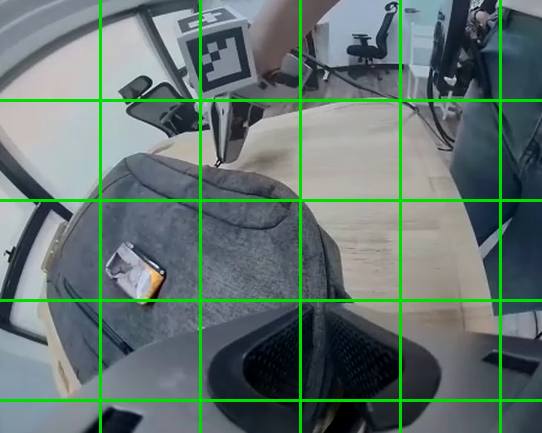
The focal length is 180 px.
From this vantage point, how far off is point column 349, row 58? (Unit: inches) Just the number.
88.5
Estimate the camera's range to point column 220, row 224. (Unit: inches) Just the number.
7.6
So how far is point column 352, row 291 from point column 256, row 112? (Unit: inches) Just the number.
10.0
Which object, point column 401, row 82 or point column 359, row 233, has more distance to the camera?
point column 401, row 82
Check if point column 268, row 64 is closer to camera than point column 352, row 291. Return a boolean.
False
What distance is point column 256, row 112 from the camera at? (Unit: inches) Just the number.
9.6
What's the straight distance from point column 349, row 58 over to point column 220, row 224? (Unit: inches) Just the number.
140.6
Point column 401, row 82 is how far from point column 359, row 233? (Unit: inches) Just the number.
121.8
